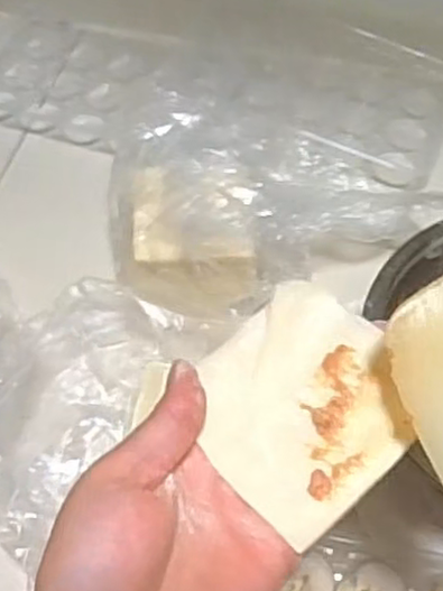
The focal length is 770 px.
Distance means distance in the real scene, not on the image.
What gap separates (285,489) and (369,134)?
452 millimetres

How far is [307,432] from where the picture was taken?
0.269 m

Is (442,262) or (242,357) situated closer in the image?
(242,357)

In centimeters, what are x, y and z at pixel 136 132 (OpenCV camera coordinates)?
(-5.7, -10.8, 52.6)

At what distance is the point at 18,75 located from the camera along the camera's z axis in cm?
70.2

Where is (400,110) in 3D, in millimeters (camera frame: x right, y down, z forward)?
(152, -155, 657)

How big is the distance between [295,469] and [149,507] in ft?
0.182

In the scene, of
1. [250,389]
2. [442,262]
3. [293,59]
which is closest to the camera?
[250,389]

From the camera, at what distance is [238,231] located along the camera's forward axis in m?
0.480

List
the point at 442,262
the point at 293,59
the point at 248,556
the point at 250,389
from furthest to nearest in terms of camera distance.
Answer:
1. the point at 293,59
2. the point at 442,262
3. the point at 250,389
4. the point at 248,556

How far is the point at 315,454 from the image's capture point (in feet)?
0.869

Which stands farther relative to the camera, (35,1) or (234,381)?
(35,1)

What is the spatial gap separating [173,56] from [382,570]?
0.465 m

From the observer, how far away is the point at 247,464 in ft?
0.875

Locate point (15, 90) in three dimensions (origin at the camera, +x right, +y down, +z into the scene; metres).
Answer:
(-0.180, -0.178, 0.692)

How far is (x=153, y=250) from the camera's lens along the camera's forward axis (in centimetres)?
49.1

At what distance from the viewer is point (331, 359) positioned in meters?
0.279

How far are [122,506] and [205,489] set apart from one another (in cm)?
4.0

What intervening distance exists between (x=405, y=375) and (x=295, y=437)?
0.047 metres

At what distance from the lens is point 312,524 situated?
0.255 metres

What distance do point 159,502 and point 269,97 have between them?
0.482 meters

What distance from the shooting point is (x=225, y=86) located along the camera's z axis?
25.96 inches

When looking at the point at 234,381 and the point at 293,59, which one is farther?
the point at 293,59
